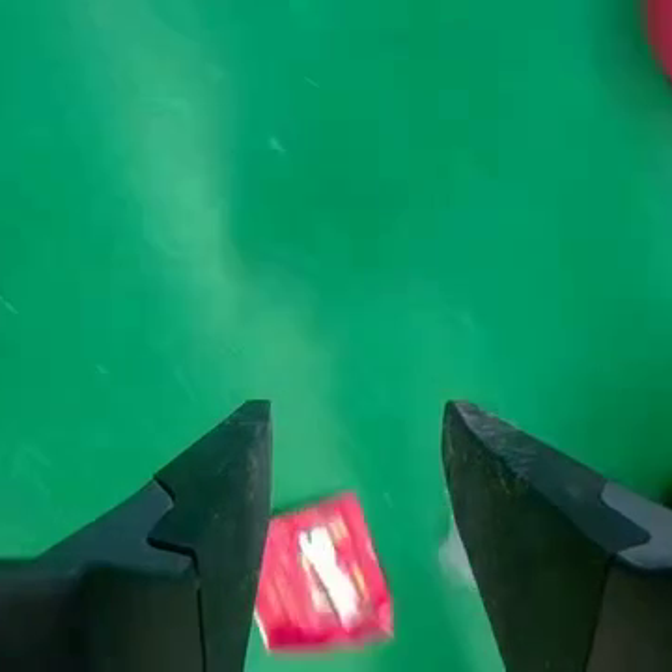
* **measured fingertip distance to the red packet at x=320, y=579:** 228 millimetres.
